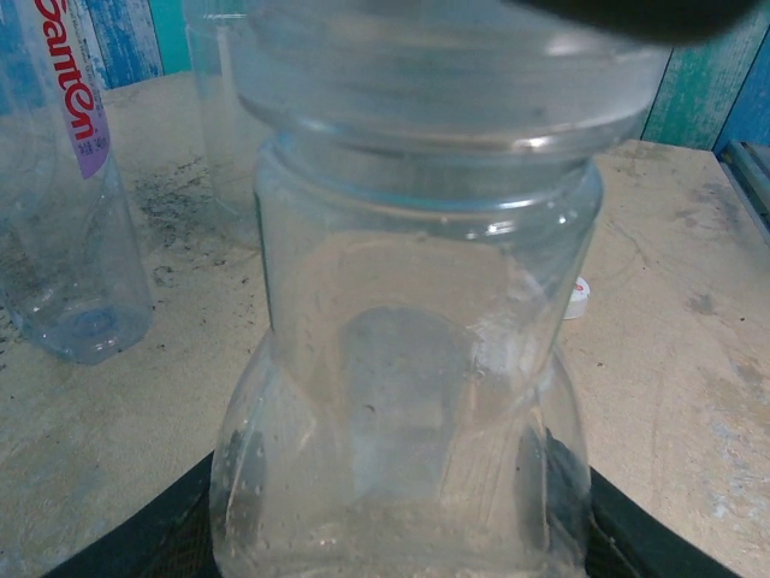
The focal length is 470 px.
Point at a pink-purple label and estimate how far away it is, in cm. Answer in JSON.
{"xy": [60, 24], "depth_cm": 14.5}
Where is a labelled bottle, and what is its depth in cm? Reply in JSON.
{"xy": [73, 282], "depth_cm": 18.8}
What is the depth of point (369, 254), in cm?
28.3
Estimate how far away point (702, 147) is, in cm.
56.6
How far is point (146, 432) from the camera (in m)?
0.181
